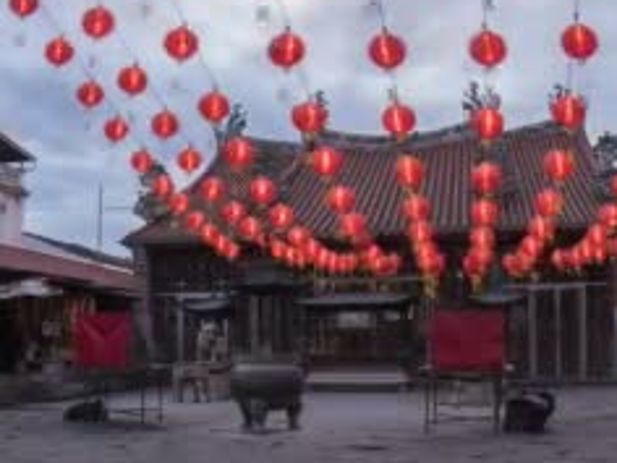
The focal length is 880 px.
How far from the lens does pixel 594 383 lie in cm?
2312

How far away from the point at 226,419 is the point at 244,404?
2170mm

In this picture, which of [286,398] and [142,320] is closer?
[286,398]

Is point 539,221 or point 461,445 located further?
point 539,221

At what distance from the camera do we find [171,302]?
25.6 meters

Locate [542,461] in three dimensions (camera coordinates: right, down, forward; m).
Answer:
(2.30, 2.25, 8.66)

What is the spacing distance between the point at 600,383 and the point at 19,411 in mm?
14797

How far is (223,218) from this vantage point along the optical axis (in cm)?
2461

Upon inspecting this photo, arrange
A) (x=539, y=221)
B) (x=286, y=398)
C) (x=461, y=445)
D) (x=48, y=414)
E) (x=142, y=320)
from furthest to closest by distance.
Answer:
(x=142, y=320) → (x=539, y=221) → (x=48, y=414) → (x=286, y=398) → (x=461, y=445)

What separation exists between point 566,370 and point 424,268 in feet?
15.5

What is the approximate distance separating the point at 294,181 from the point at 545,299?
860 centimetres

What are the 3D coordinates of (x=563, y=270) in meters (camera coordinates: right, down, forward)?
(6.95, 1.05, 23.84)

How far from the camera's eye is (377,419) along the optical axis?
45.3 ft

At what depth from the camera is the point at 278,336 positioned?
2486 cm

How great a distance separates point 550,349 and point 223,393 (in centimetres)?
934

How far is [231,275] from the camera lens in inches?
994

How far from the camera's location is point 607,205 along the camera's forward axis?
22.4m

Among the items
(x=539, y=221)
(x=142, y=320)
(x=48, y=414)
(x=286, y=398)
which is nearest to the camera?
(x=286, y=398)

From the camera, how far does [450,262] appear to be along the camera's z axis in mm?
24223

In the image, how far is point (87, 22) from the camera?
9.33m

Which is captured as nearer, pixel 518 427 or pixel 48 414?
pixel 518 427

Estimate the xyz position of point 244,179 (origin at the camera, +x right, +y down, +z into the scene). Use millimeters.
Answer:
(-1933, -1603, 26520)

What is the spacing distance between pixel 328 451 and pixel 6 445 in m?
3.85
